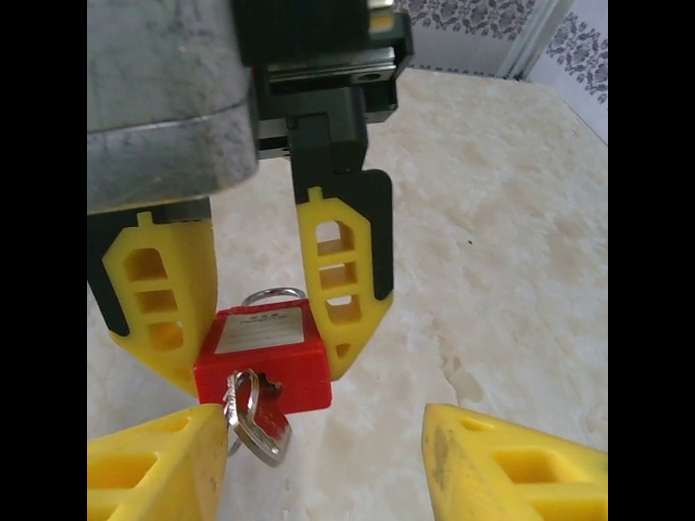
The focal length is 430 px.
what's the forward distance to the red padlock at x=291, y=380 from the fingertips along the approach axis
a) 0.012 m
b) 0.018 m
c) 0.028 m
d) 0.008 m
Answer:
c)
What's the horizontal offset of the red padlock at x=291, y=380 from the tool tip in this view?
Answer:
Left: 0.010 m
